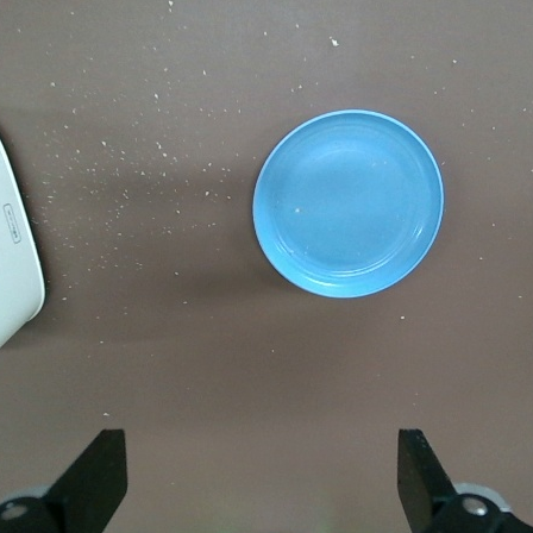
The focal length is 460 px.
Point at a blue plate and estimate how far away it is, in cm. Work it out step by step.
Pixel: (349, 202)
Endpoints: (254, 204), (443, 204)
Span in the image = 443 - 254 = 189 px
True span ≈ 19.9 cm
Depth = focal length · true span / span in the image = 460 · 19.9 / 189 = 48.4 cm
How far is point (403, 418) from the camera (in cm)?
60.9
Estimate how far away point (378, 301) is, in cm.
54.5
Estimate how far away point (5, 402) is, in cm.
54.7
